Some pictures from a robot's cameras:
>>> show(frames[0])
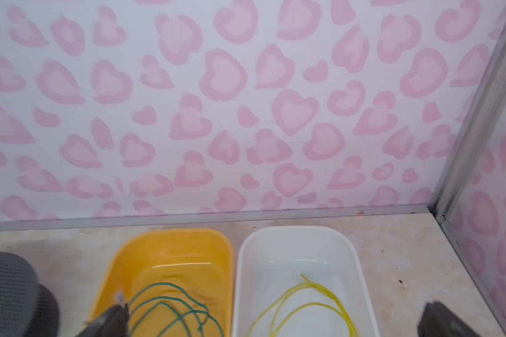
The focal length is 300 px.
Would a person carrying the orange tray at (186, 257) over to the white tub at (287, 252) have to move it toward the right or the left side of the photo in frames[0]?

right

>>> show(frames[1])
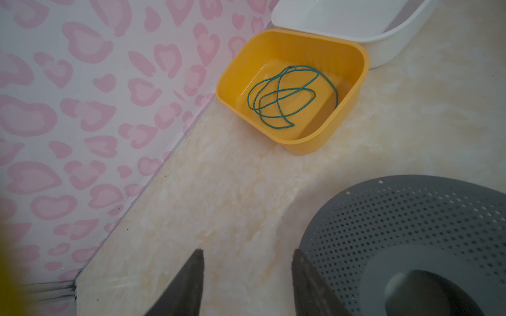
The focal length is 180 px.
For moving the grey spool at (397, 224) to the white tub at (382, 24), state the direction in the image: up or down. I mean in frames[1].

up

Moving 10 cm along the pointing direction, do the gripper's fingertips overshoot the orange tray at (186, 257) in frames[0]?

nope

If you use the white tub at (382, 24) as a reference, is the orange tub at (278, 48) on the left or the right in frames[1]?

left

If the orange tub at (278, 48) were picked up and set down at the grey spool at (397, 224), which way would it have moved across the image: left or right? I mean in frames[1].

right

